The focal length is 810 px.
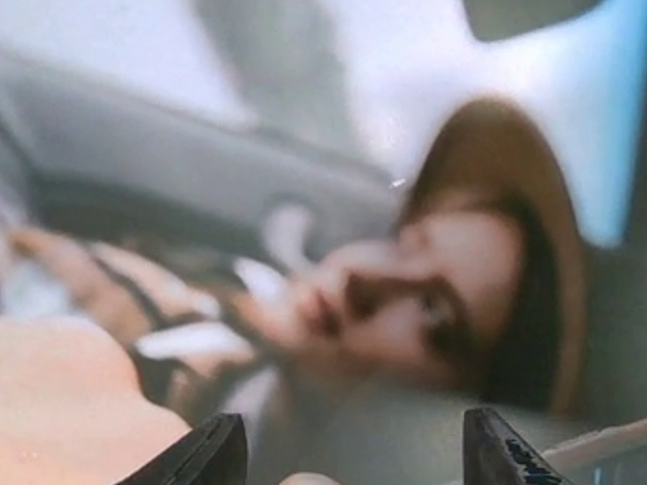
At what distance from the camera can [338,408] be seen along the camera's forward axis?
0.547 feet

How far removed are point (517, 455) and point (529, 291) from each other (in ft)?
0.14

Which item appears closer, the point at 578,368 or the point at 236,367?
the point at 578,368

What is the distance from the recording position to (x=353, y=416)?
16.6 cm

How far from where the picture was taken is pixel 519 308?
5.92 inches

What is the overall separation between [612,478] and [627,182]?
0.06 meters

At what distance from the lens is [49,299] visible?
18.1cm

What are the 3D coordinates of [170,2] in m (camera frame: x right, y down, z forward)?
(-0.028, -0.044, 0.155)

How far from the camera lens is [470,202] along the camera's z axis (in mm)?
148

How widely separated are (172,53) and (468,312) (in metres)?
0.07

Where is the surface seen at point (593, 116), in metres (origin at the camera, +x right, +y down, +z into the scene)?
(0.047, -0.022, 0.138)

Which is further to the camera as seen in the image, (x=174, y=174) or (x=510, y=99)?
(x=174, y=174)

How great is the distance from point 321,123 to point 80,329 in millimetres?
72

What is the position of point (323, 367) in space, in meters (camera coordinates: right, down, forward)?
(0.000, 0.026, 0.165)

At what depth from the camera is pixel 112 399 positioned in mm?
183

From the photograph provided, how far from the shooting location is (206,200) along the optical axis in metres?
0.16

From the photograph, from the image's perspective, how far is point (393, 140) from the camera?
14.9 cm

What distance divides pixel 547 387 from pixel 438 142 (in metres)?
0.05

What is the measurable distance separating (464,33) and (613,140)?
0.03m

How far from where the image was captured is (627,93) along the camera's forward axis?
0.444ft

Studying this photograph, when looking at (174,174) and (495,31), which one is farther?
(174,174)
